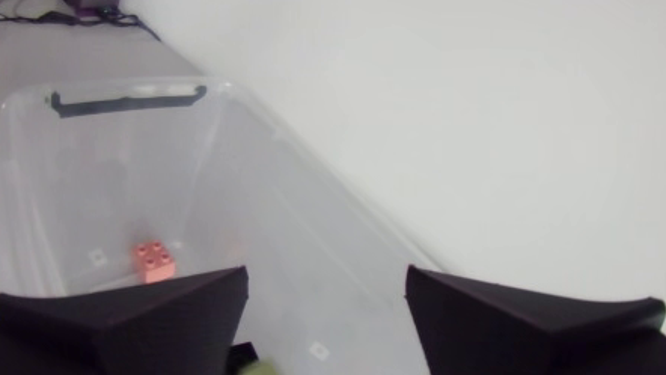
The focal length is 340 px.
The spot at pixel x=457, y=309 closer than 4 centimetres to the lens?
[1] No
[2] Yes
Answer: 1
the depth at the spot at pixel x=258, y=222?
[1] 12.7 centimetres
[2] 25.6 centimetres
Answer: 2
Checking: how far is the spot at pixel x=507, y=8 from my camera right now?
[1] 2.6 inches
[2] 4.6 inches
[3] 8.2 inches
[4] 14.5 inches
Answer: 4
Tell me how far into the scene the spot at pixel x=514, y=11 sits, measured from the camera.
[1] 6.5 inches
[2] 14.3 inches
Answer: 2
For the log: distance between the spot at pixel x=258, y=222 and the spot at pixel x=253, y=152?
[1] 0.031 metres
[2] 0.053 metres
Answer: 2
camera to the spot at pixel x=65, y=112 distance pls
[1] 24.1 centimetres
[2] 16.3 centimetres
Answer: 2
